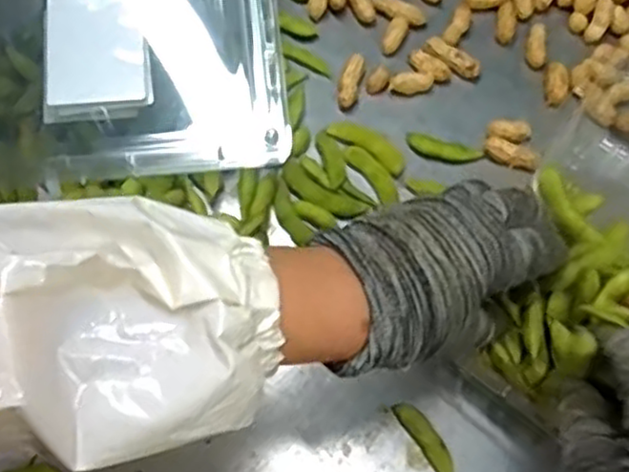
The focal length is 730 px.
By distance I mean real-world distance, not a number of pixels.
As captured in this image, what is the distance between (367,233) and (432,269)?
33 millimetres

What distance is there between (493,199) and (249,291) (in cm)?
12.6

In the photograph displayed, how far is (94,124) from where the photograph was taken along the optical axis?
456 millimetres

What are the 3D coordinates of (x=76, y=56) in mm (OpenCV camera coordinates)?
(-150, -113, 448)

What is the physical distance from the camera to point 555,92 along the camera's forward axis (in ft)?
1.65

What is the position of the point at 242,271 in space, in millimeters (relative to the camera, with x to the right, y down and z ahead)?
(-28, 14, 279)

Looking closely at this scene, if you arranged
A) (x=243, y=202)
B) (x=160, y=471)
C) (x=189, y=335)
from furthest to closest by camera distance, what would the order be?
(x=243, y=202), (x=160, y=471), (x=189, y=335)

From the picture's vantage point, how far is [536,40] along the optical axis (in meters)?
0.52

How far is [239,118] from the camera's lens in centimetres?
44.5

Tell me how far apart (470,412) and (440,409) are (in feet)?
0.06

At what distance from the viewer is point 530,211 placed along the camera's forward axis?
34.4cm

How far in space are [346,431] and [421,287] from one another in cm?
14.5

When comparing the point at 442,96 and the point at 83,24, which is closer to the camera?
the point at 83,24

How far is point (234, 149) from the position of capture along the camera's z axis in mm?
439

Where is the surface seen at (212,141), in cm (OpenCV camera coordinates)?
(-6.3, -5.7, 44.0)

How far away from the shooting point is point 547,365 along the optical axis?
14.36 inches

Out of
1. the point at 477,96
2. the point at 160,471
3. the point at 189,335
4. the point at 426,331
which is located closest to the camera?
the point at 189,335

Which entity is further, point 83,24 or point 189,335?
point 83,24

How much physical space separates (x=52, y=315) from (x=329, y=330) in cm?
10.7

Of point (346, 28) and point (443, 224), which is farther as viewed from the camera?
point (346, 28)

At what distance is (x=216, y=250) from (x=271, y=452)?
17.1 centimetres

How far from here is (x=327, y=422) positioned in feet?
1.36

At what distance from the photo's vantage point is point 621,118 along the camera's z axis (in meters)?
0.49
